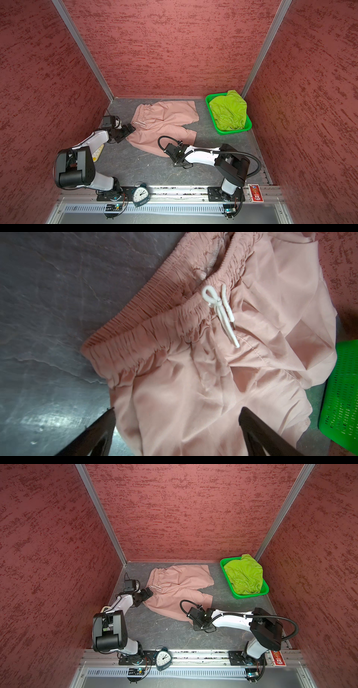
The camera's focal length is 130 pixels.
- gripper tip distance to the white woven drawstring at [223, 309]: 0.123 m
